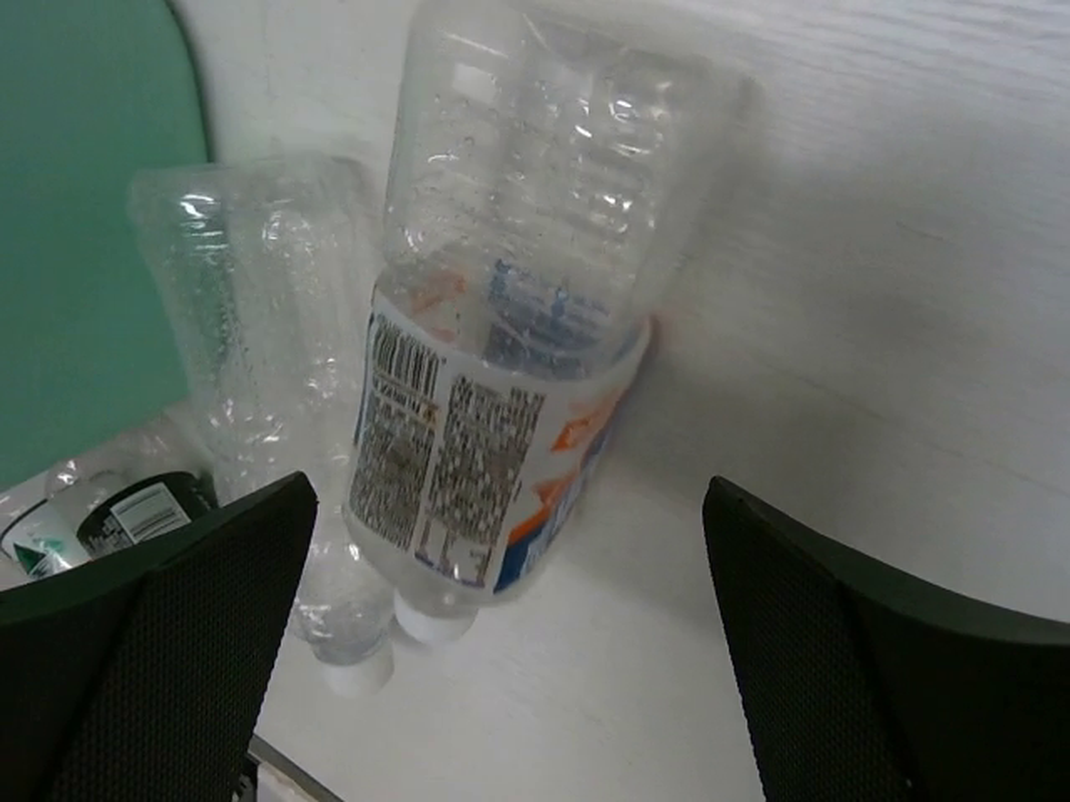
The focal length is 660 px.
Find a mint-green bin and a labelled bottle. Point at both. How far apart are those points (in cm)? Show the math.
Mint-green bin: pixel (97, 82), depth ≈ 19.1 cm
Labelled bottle: pixel (555, 137), depth ≈ 18.1 cm
Difference in the image plane ≈ 13.7 cm
Depth difference = 19.1 − 18.1 = 1.0 cm
Total distance = √(difference in the image plane² + depth difference²) = √(13.7² + 1.0²) = 13.7 cm
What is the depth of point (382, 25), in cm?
19.0
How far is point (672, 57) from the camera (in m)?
0.159
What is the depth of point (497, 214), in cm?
19.9
